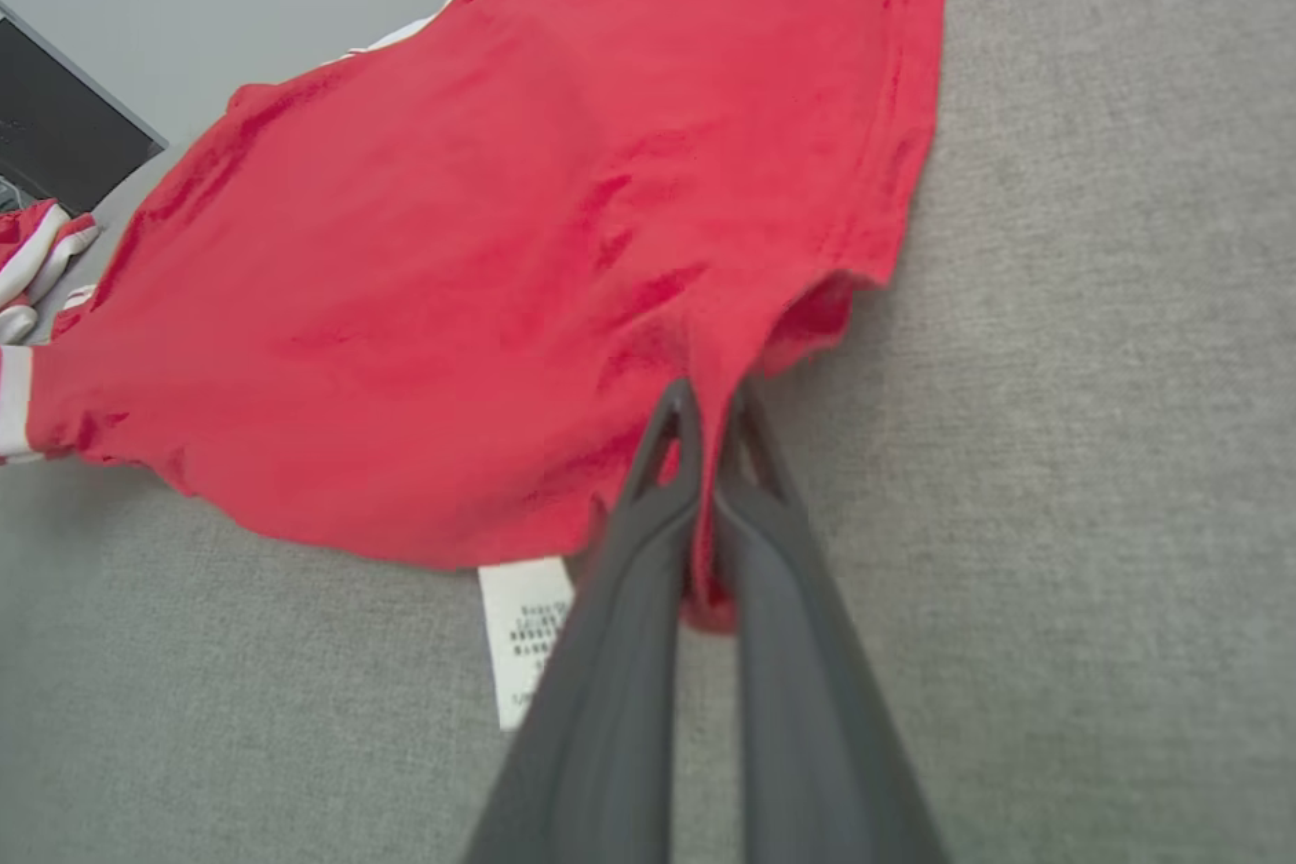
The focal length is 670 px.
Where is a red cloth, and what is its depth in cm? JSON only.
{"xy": [551, 211], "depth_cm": 21.3}
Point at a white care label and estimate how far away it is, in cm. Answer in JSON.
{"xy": [528, 590], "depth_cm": 15.4}
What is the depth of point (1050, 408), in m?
0.131
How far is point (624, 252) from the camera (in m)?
0.181
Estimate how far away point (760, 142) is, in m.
0.192
